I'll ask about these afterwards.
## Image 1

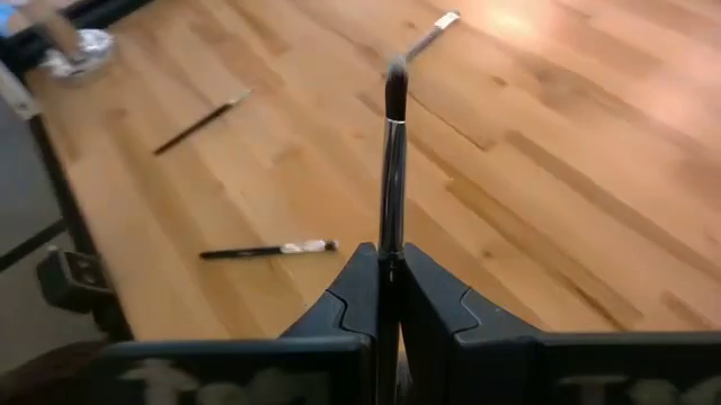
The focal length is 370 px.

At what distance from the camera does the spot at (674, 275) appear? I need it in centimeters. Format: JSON {"result_cm": 28.7}
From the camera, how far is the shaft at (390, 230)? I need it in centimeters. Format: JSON {"result_cm": 9.7}
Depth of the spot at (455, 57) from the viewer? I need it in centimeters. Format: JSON {"result_cm": 43.3}
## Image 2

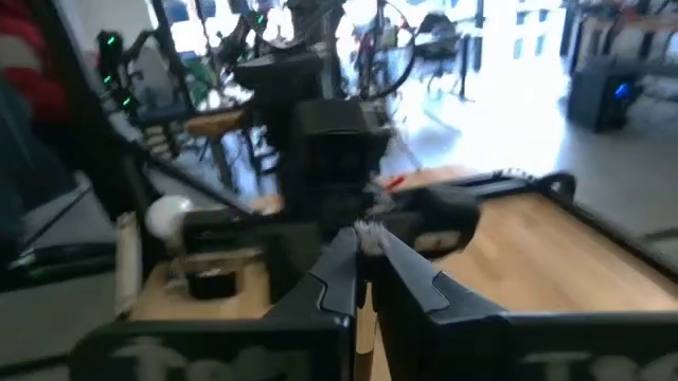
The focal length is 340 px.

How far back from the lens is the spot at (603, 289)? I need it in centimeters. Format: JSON {"result_cm": 44.2}
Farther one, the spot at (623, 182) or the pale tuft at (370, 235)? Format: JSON {"result": "spot at (623, 182)"}
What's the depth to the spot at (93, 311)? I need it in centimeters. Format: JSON {"result_cm": 51.6}
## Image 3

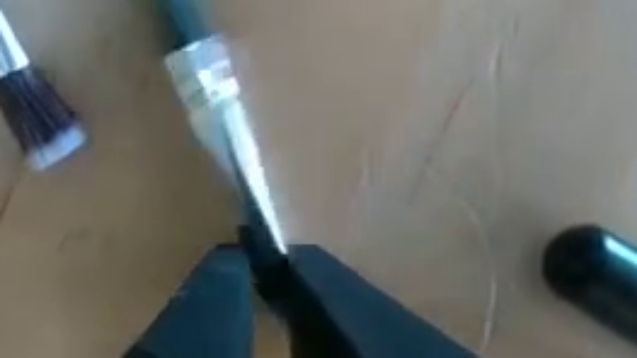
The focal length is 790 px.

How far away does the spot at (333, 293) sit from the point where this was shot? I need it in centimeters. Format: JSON {"result_cm": 9.0}
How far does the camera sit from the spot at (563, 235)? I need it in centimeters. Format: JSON {"result_cm": 10.9}
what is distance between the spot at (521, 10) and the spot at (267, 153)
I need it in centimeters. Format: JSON {"result_cm": 3.7}
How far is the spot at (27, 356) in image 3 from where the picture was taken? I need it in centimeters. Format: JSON {"result_cm": 10.3}
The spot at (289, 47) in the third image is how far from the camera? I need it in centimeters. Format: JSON {"result_cm": 10.1}
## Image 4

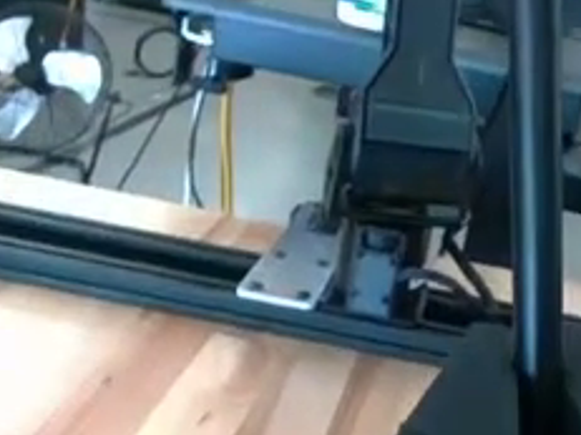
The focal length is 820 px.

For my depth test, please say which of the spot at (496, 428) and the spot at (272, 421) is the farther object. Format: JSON {"result": "spot at (272, 421)"}
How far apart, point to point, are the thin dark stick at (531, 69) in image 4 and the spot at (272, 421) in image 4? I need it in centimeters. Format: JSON {"result_cm": 37.2}
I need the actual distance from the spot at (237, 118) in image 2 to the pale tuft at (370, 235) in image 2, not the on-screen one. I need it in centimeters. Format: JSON {"result_cm": 153.8}
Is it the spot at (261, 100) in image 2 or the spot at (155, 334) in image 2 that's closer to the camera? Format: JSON {"result": "spot at (155, 334) in image 2"}
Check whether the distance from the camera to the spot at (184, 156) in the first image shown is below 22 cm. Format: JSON {"result": false}
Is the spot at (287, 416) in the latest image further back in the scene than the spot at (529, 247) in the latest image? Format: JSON {"result": true}
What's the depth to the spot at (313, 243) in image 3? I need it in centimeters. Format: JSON {"result_cm": 10.6}
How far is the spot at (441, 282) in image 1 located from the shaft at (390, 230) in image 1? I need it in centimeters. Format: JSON {"result_cm": 2.3}
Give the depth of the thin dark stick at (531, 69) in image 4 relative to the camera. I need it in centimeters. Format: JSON {"result_cm": 8.6}
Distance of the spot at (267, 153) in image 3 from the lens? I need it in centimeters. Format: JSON {"result_cm": 10.3}
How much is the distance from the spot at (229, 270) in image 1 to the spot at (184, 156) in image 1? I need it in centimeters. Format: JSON {"result_cm": 15.9}
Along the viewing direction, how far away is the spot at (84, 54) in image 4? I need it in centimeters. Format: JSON {"result_cm": 312.7}
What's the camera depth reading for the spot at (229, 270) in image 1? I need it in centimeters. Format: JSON {"result_cm": 34.6}
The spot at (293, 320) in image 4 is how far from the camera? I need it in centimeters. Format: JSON {"result_cm": 51.6}
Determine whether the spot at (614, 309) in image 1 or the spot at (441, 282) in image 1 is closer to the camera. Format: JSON {"result": "spot at (441, 282) in image 1"}
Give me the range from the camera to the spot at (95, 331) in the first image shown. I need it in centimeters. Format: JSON {"result_cm": 33.4}
